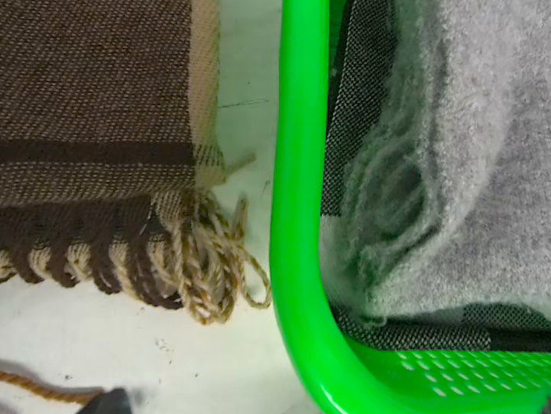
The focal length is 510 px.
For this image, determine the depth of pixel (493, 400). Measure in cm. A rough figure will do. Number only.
19
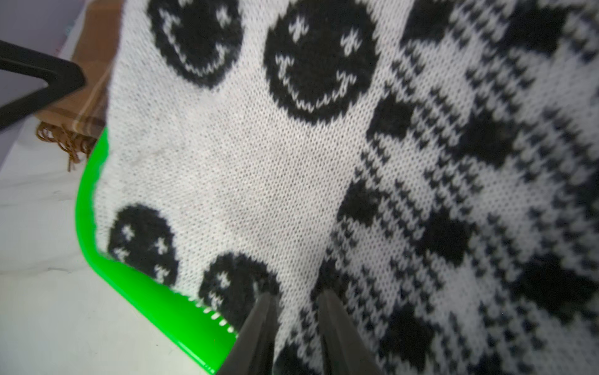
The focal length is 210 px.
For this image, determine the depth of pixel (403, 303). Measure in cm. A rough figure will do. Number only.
9
